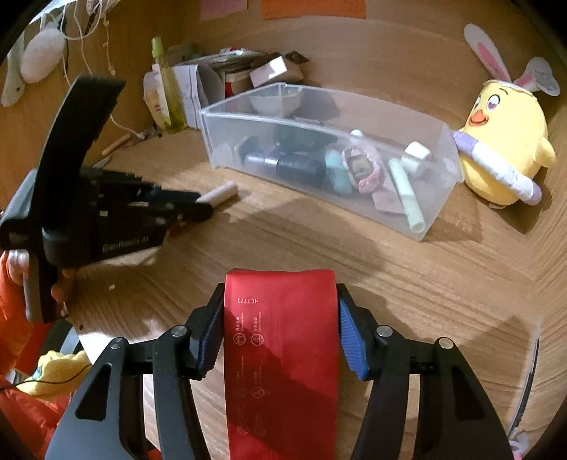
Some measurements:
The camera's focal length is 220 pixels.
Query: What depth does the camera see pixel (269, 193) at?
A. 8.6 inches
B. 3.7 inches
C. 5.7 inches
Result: A.
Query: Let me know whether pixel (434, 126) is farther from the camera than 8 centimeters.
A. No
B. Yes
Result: B.
